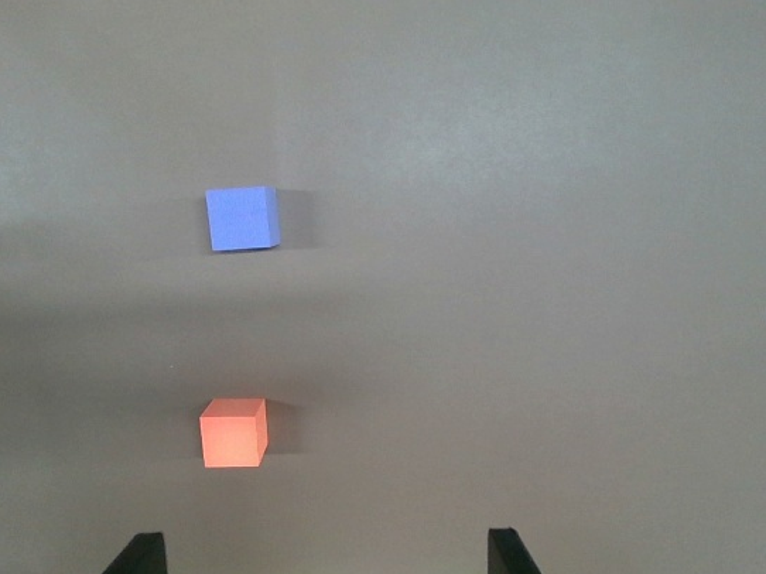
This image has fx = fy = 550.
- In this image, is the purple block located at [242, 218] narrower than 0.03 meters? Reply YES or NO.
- NO
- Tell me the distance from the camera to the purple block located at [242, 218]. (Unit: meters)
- 0.544 meters
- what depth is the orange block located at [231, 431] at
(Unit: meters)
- 0.602 meters
